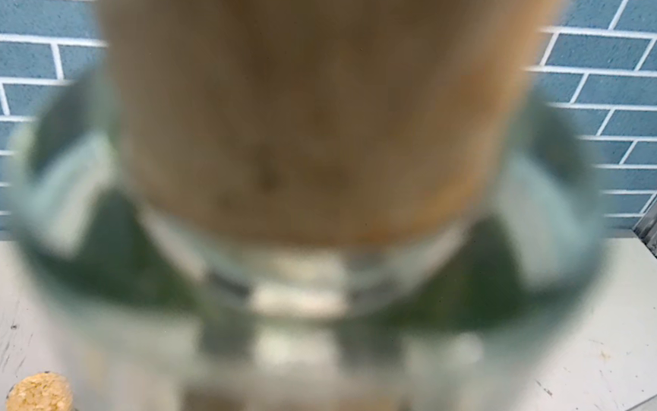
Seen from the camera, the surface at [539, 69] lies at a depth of 632 millimeters.
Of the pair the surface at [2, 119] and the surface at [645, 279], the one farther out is the surface at [645, 279].
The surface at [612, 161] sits 748 millimeters from the camera.
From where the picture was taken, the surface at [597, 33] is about 621 millimeters away.
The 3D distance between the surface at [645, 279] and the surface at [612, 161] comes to 154 millimeters.
